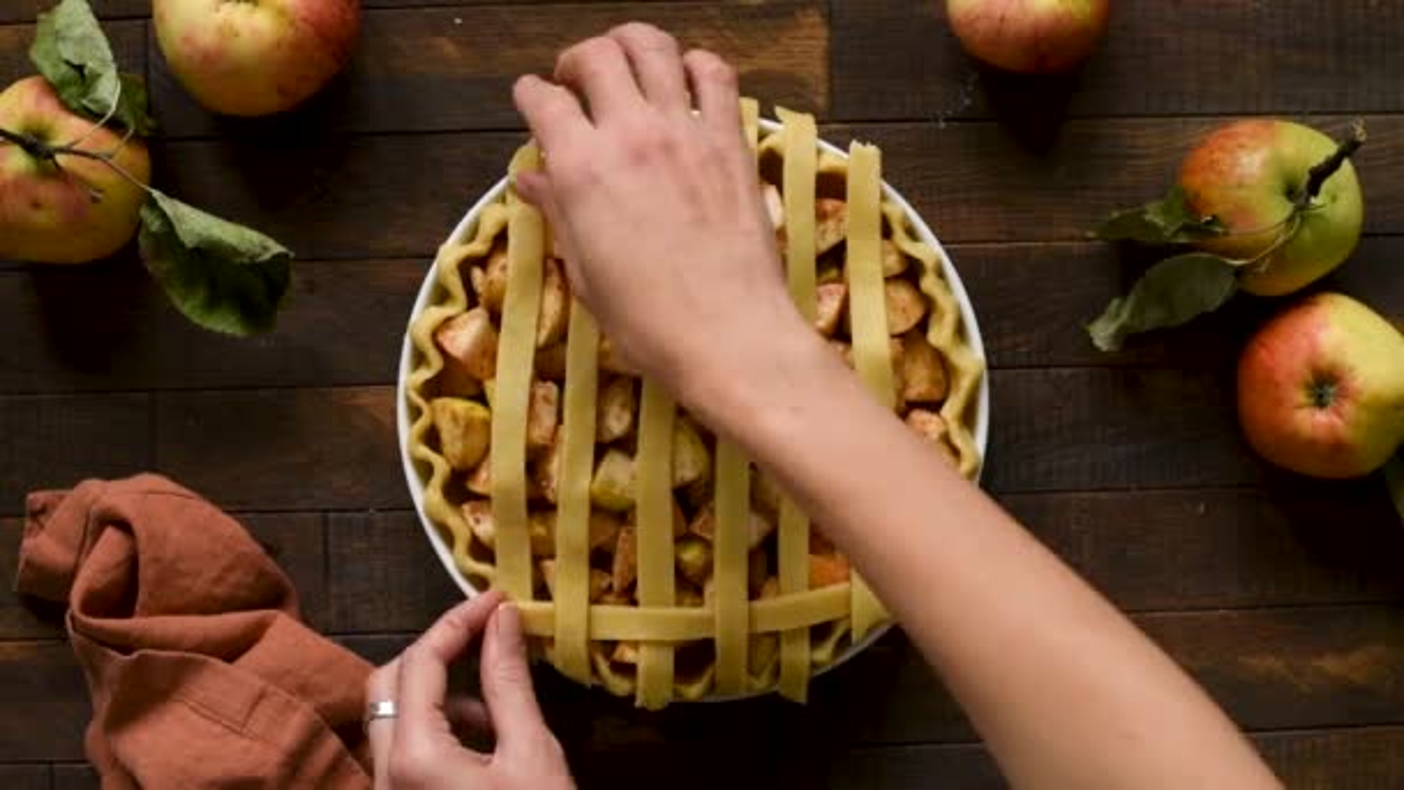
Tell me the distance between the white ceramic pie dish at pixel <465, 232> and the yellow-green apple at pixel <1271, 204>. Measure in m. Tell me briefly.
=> That's roughly 0.374 m.
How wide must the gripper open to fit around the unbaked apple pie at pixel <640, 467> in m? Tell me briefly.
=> Around 0.252 m across.
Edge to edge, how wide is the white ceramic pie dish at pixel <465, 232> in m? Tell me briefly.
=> I'd put it at 0.268 m.
